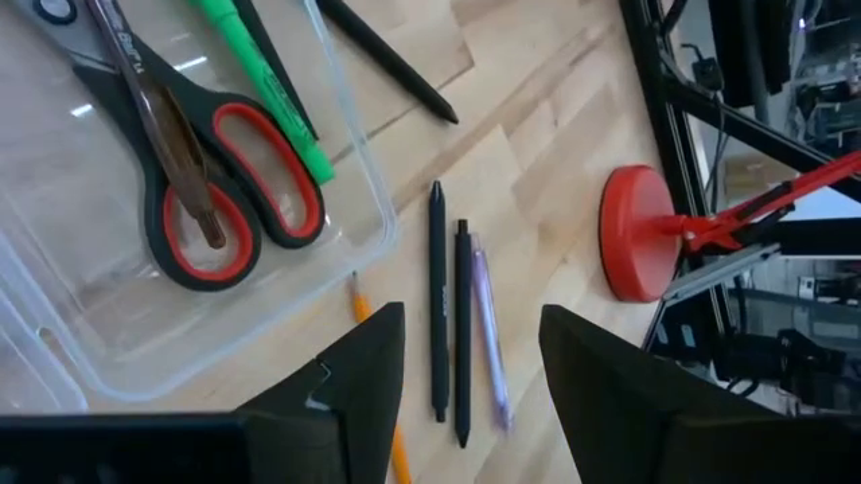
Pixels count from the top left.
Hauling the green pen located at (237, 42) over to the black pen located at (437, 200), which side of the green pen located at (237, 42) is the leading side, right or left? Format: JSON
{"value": "right"}

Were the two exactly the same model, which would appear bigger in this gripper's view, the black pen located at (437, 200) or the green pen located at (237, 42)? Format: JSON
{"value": "the green pen"}

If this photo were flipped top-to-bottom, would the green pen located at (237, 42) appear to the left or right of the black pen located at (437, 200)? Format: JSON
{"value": "left"}

